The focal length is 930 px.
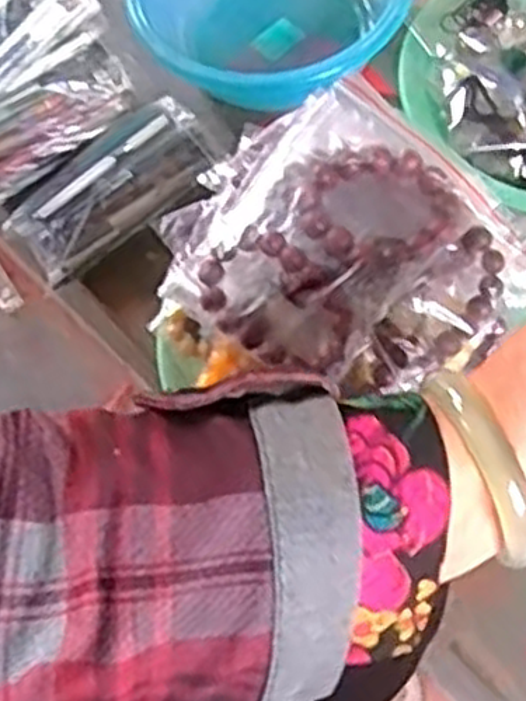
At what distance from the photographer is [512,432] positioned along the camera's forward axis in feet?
1.05

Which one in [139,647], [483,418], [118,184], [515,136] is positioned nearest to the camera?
[139,647]

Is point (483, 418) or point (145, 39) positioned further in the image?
point (145, 39)

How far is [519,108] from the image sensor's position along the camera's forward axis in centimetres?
65.6

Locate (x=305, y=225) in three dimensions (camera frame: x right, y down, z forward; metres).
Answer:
(0.023, -0.069, 0.509)

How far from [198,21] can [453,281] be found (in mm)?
404

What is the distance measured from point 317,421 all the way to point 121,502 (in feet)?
0.22

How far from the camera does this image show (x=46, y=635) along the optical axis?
0.29 meters

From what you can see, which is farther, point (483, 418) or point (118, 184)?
point (118, 184)

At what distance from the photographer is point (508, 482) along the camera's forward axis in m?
0.32

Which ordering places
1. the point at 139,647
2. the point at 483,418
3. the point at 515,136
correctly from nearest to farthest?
the point at 139,647, the point at 483,418, the point at 515,136

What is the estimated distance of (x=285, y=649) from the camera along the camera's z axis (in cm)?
31.1

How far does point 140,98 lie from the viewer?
75.4 cm

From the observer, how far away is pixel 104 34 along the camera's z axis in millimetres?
725

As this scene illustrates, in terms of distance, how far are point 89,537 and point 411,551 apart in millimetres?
105

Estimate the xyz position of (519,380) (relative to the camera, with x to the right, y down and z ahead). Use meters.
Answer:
(0.090, 0.011, 0.325)

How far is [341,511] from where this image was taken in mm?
301

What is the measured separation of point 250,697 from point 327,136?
0.32 metres

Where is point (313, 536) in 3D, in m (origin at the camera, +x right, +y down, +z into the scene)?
(0.016, 0.058, 0.300)

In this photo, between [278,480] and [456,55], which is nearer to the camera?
[278,480]

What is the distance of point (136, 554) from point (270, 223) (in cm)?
25.7

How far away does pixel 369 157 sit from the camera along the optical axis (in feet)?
1.72

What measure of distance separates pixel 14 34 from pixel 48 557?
1.685 ft
